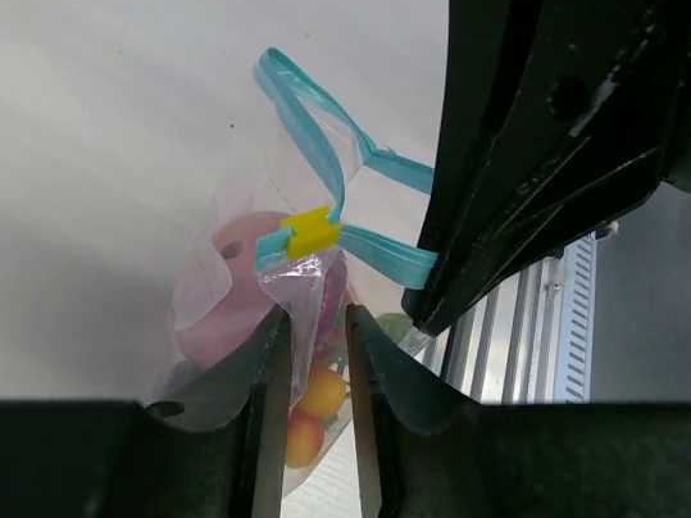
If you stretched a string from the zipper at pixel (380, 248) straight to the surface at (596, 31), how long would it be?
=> 7.2 centimeters
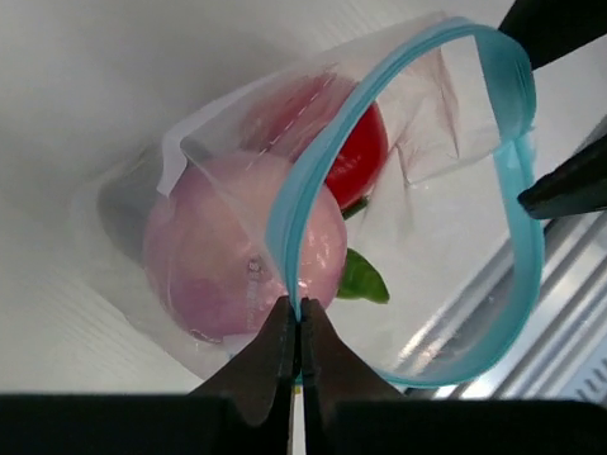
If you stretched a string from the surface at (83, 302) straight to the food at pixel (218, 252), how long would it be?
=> 13.8 centimeters
